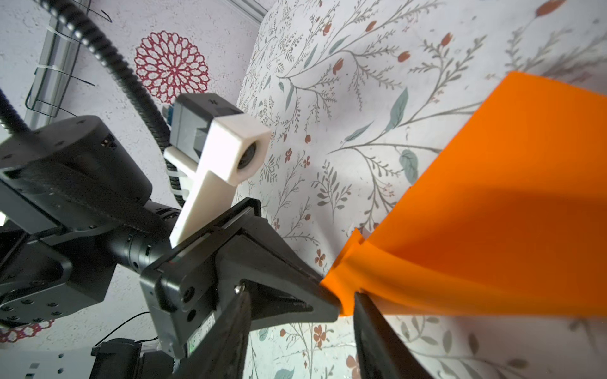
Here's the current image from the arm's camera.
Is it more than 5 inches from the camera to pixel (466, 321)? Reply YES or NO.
NO
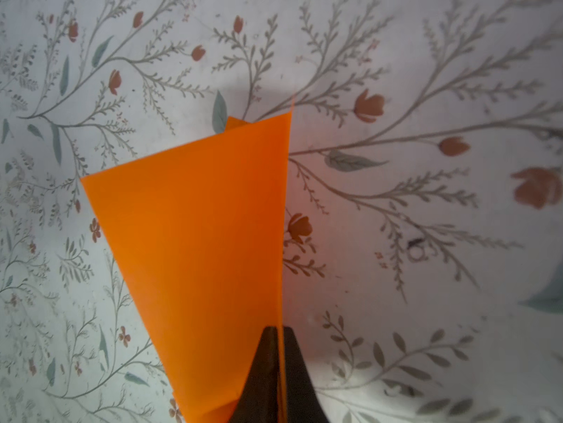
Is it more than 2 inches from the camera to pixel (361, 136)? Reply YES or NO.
YES
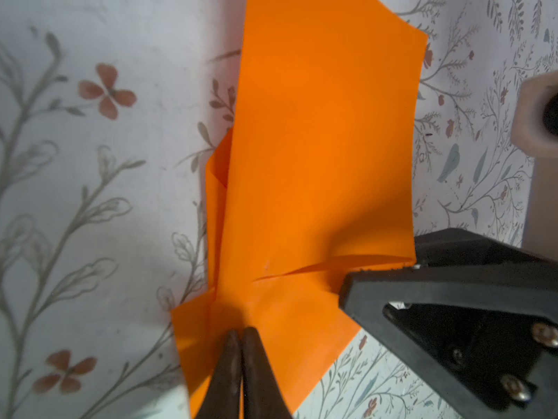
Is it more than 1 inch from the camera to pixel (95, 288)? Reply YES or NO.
YES
